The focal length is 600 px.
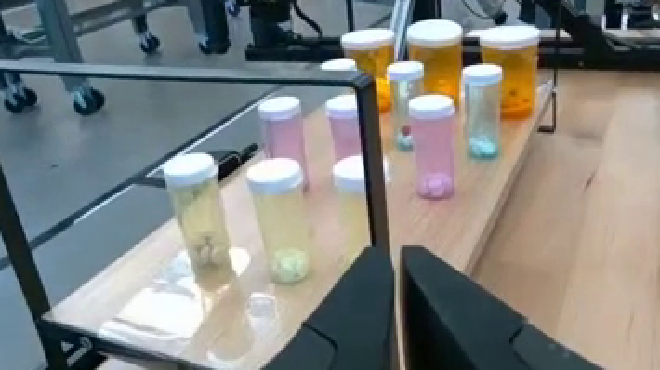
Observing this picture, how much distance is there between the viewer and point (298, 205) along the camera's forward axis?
12.10 inches

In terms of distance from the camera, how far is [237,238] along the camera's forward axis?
36.4cm

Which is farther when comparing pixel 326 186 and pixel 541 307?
pixel 326 186

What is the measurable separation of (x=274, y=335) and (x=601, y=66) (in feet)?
1.88

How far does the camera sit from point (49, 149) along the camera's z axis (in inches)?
109.92

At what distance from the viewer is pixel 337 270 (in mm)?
322

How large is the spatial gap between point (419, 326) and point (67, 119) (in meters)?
3.42

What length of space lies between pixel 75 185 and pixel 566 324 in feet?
7.60

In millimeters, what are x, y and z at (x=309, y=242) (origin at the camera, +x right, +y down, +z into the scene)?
(-11, 33, 351)

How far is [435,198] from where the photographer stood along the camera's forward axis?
378mm

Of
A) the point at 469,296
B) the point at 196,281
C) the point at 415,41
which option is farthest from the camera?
the point at 415,41

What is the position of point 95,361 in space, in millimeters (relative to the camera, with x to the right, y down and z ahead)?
(-137, 103, 358)

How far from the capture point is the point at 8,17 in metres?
3.89

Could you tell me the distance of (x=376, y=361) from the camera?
0.213 feet

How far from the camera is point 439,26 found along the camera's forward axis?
1.610 ft

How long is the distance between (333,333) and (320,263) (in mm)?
259

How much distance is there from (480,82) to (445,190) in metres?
0.08

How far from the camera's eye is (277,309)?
0.30 meters

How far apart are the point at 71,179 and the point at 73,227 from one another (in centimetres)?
43.3

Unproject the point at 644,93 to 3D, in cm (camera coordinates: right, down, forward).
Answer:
(32.1, -9.3, 59.8)

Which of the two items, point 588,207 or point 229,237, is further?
point 588,207

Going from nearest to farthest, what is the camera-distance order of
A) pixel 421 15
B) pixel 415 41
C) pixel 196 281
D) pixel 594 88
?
pixel 196 281, pixel 415 41, pixel 594 88, pixel 421 15
